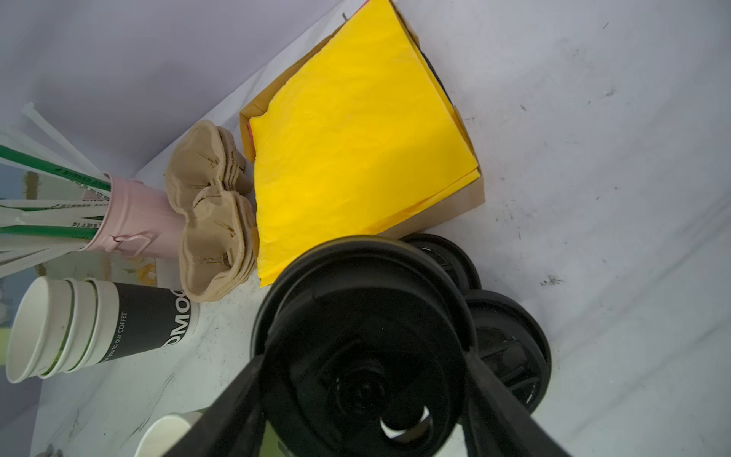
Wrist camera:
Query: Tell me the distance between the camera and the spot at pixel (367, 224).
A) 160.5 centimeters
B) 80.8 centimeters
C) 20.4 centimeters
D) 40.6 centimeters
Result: C
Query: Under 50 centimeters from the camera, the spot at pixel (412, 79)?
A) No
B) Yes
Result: B
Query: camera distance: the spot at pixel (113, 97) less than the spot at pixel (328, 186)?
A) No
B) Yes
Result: A
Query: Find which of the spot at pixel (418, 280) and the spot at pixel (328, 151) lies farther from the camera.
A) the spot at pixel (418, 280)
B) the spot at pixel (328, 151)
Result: B
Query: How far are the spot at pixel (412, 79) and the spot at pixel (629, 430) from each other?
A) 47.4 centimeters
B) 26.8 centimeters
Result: B
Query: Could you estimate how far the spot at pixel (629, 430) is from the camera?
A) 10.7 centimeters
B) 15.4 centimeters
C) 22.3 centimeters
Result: B
